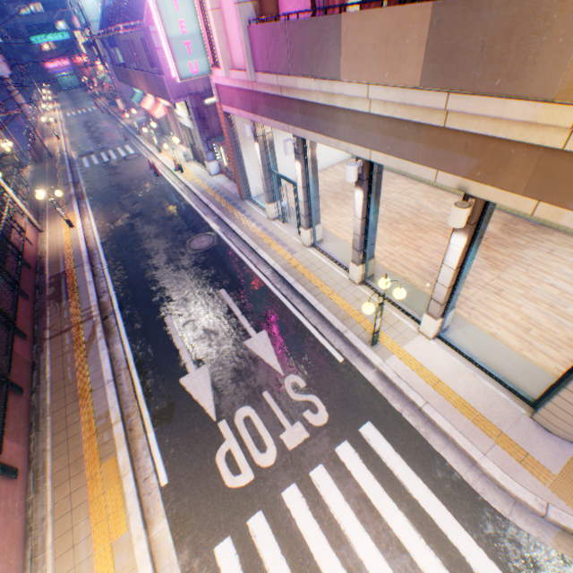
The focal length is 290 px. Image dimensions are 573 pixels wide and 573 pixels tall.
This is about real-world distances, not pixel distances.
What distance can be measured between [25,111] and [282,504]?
213 ft

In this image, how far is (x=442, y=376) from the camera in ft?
23.6

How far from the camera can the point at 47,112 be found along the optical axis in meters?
46.6

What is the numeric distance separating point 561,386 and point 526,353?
79.4 inches

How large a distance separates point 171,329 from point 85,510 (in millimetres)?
4914

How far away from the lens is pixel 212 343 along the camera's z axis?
29.8 ft

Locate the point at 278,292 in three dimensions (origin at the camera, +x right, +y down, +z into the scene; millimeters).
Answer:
(-276, 211, 10383)

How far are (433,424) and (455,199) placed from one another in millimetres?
10535

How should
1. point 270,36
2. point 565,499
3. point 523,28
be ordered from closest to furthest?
point 523,28, point 565,499, point 270,36

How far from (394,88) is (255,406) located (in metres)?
7.65

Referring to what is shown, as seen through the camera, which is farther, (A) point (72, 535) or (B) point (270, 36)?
(B) point (270, 36)

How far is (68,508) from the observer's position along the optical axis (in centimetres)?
612

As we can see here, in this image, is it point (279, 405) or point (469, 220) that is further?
point (279, 405)

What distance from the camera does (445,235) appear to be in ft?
36.8

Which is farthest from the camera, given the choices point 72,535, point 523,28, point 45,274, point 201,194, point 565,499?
point 201,194

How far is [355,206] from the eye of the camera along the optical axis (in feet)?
26.4

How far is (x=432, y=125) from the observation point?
5211 millimetres

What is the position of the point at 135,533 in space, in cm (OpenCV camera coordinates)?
(-299, 490, 569)

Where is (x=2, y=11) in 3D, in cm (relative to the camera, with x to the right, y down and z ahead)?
(-5810, -5627, 5856)

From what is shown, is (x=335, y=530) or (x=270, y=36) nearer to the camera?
(x=335, y=530)

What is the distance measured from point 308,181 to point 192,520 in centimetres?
972

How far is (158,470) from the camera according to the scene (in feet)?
21.8

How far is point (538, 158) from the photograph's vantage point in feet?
13.6
